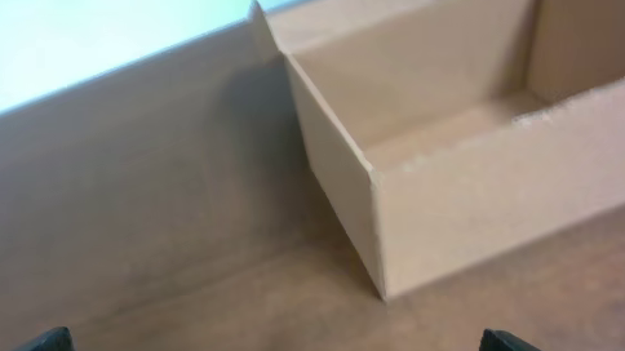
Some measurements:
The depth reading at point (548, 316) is 227 millimetres.
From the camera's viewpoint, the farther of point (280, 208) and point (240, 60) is point (240, 60).
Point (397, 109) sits 331 millimetres from the camera.
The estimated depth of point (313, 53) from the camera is 281 millimetres.
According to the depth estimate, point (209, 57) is 530 millimetres from the camera.
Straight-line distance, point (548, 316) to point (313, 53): 206 millimetres.
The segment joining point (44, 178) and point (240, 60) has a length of 255 millimetres.
